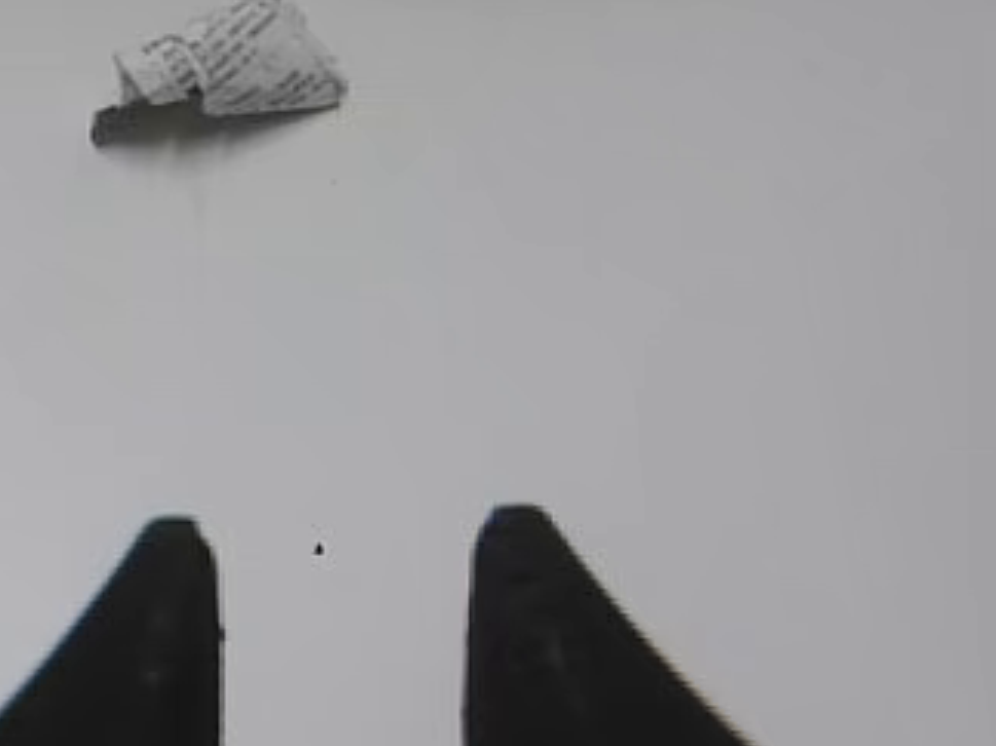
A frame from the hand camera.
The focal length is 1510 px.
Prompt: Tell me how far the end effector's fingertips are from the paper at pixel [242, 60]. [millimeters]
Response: Around 335 mm, I'd say.

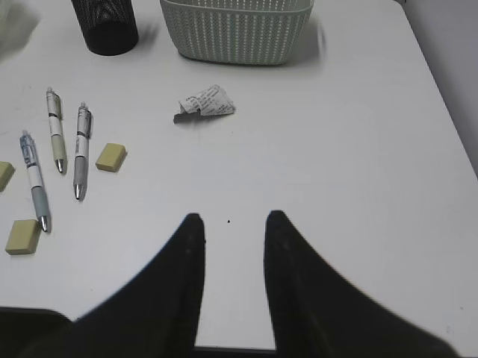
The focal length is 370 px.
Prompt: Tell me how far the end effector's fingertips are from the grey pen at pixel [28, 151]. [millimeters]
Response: Around 370 mm, I'd say.

